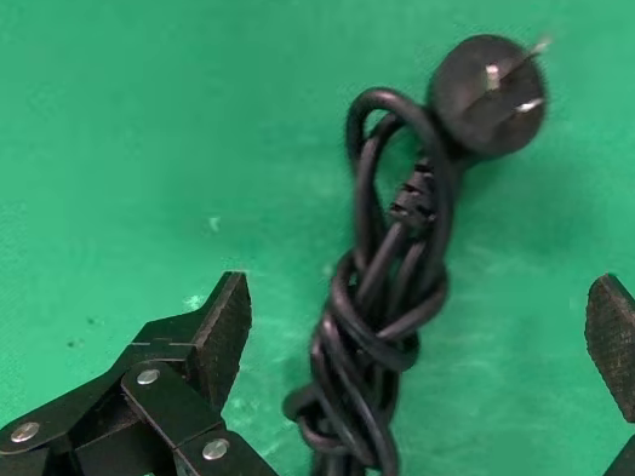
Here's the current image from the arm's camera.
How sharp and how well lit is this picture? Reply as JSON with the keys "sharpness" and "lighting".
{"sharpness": "slightly blurry", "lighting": "bright enough to see clearly"}
the spot at (474, 459) or the spot at (579, 15) nearer to camera
spot at (579, 15)
What's the extra depth of the spot at (435, 382) beyond the round plug at (487, 93) in mm? Leave out the unit.
47
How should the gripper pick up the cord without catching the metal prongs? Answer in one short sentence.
Close the fingers around the bundled middle of the cord, away from the plug end.
How long would a straight line from the spot at (275, 317) to the round plug at (487, 93) be in mm? Leave out the unit.
109
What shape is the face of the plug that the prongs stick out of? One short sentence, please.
The face of the plug is round.
